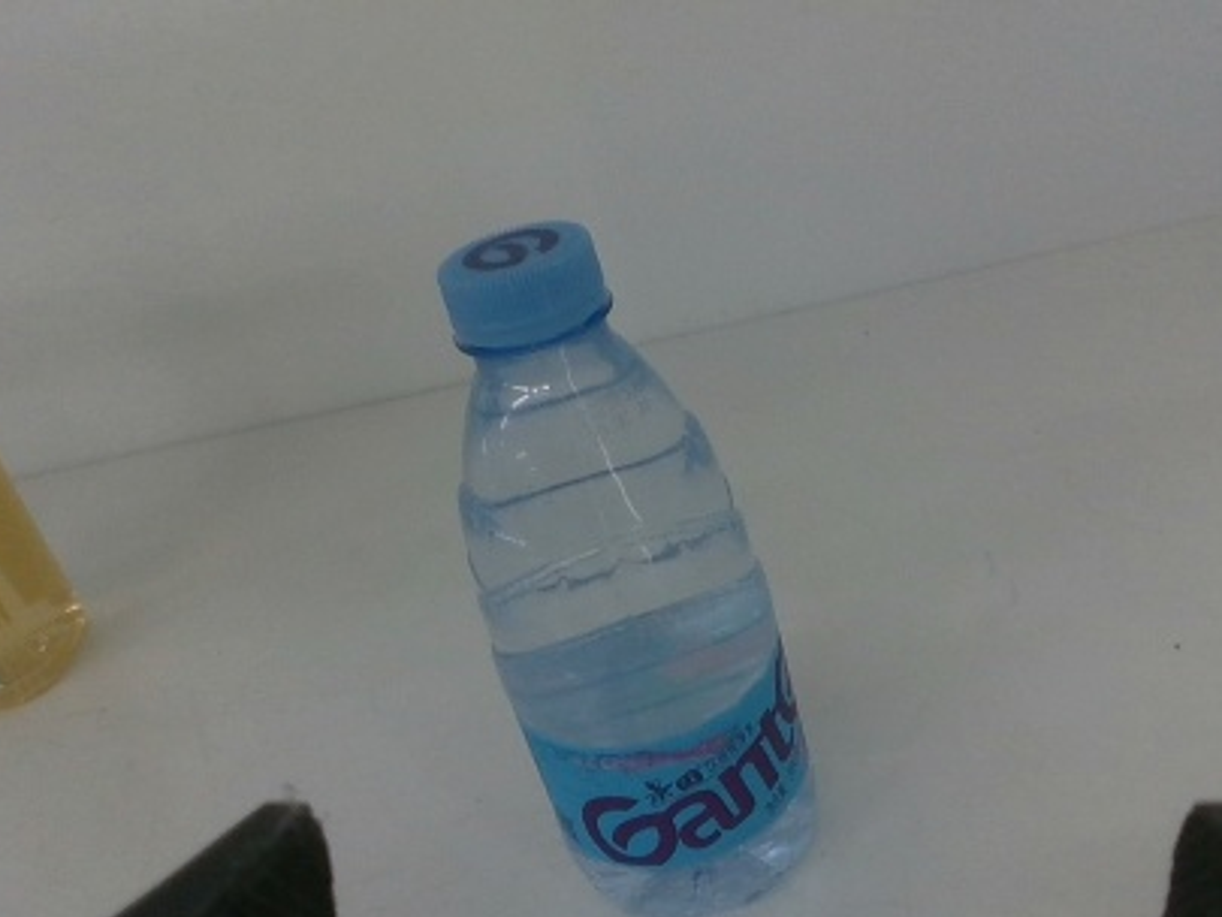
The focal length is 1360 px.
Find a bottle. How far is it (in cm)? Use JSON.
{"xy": [620, 574], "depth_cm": 28.2}
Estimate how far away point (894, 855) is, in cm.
33.1
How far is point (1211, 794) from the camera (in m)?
0.33
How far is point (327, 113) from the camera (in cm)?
58.5
